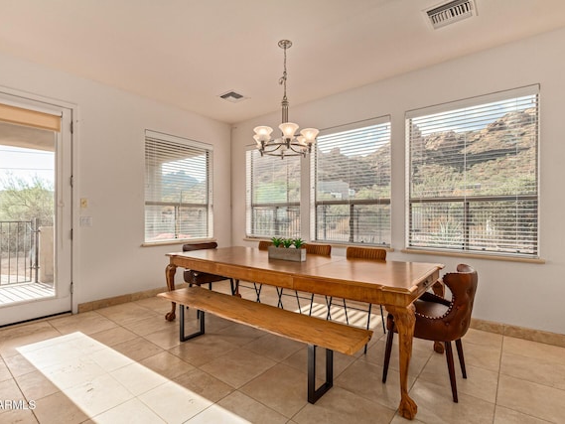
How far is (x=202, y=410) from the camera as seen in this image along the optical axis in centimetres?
190

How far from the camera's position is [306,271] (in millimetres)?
2306

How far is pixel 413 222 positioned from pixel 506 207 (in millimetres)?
941

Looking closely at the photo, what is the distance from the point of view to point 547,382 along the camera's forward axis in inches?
86.8

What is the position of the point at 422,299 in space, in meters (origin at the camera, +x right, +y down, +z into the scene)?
(1.23, 0.77, 2.60)

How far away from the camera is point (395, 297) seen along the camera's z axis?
182 cm

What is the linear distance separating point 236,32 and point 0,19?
2.08 metres

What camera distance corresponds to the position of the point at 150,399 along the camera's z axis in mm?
2018

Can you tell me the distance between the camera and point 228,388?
7.03 feet

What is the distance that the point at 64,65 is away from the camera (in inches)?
137

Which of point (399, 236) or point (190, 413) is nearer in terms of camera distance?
point (190, 413)

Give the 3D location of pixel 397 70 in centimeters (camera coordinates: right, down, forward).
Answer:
(140, -171, 359)

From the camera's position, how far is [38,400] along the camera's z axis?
201 cm

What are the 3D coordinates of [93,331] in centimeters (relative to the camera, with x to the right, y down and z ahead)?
(-203, 128, 319)

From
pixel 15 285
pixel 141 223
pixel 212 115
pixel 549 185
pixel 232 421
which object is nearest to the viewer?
pixel 232 421

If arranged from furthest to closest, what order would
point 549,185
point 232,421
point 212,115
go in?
1. point 212,115
2. point 549,185
3. point 232,421

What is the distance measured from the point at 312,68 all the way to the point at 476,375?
3.40 m

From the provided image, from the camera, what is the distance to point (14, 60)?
10.8 feet

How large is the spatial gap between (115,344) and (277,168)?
3.38m

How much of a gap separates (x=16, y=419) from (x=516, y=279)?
13.9 ft

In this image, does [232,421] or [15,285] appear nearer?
[232,421]

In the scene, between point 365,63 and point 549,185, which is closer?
point 549,185

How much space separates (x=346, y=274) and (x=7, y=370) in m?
2.80
